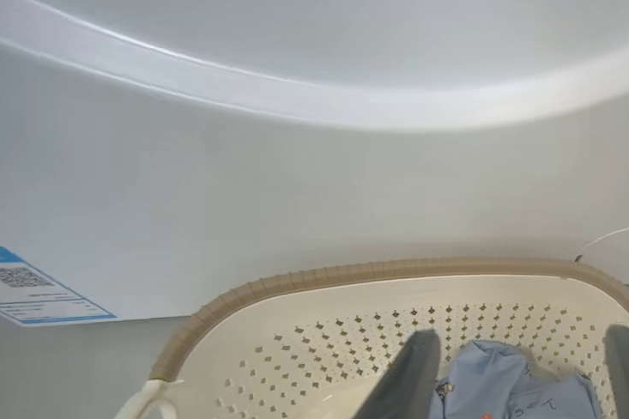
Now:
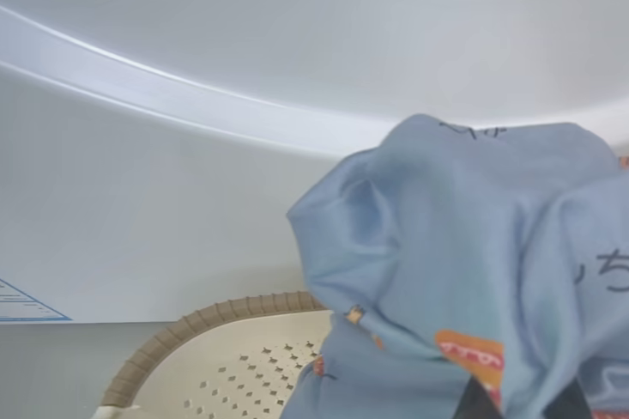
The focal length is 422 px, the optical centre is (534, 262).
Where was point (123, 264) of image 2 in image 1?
[162, 249]
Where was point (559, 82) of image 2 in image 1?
[557, 39]
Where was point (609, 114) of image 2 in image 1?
[609, 68]
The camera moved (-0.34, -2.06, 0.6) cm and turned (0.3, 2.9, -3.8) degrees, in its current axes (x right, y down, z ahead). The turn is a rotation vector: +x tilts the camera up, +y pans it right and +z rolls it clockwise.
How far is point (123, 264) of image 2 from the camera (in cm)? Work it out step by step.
In image 1: (162, 249)
Lens distortion: too large to triangulate
Depth ≈ 20.7 cm
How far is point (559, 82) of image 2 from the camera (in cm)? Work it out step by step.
In image 1: (557, 39)
Lens distortion: small
With the camera's turn undone = (557, 39) rotated by (-0.3, -2.9, 3.8) degrees = (550, 44)
Parallax in y = 44 − 82 = -38 px
Pixels from centre = 44 − 262 = -218 px
Depth = (focal length × move down − pixels from centre × move ahead) ÷ parallax = (422 × (-2.06) − (-218) × 0.6) ÷ (-38) = (-869.32 − (-130.8)) ÷ (-38) = -738.52 ÷ (-38) = 19.4 cm
